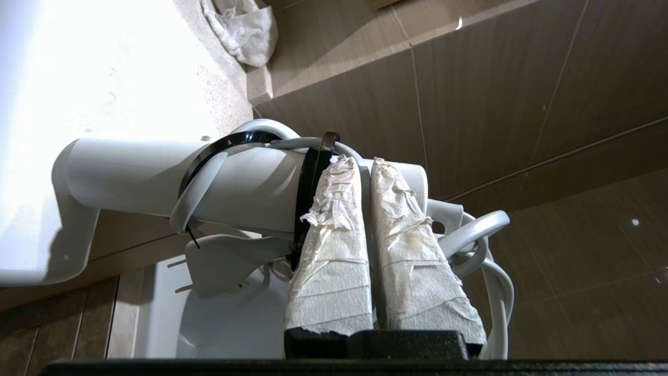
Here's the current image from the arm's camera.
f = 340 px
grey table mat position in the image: Grey table mat not visible.
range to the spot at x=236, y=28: 582 mm.
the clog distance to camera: Clog not found.
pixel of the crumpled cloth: x=246, y=25
